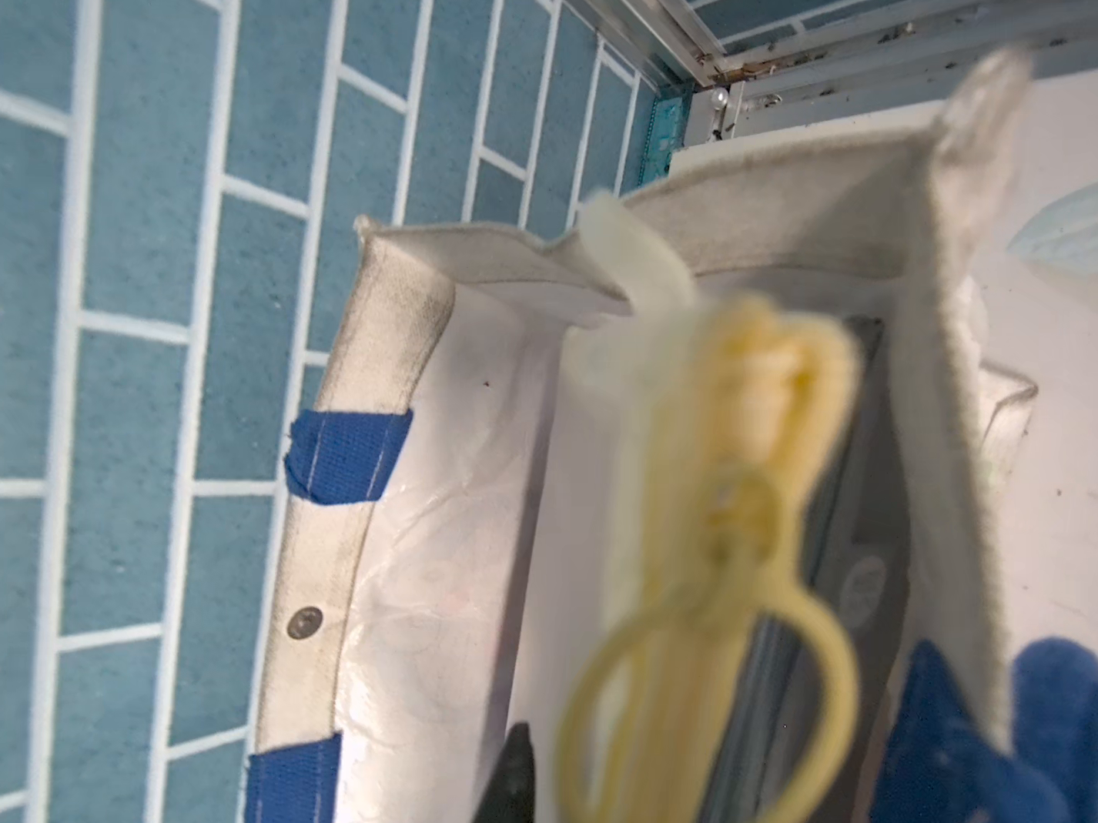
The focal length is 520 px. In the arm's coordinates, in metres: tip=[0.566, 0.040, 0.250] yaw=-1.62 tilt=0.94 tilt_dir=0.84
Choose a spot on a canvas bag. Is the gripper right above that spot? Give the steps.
Canvas bag: pixel (435, 618)
Going straight down, the gripper lands at: (905, 581)
Offset right in the image ≈ -0.152 m
Offset up in the image ≈ -0.018 m
Image right, in the arm's axes = (cos(yaw), sin(yaw)) = (cos(-1.62), sin(-1.62)) = (-0.049, -0.999)
Image up, in the arm's axes = (-sin(yaw), cos(yaw)) = (0.999, -0.049)
Move = offset right * image right + offset up * image up = -0.152 * (-0.049, -0.999) + (-0.018) * (0.999, -0.049) = (-0.011, 0.153) m
Target = tip + move = (0.566, 0.040) + (-0.011, 0.153) = (0.555, 0.193) m
Length of the move = sqrt((-0.011)^2 + 0.153^2) = 0.153 m
Lined up (within 0.02 m)? 0.153 >= 0.02, so no
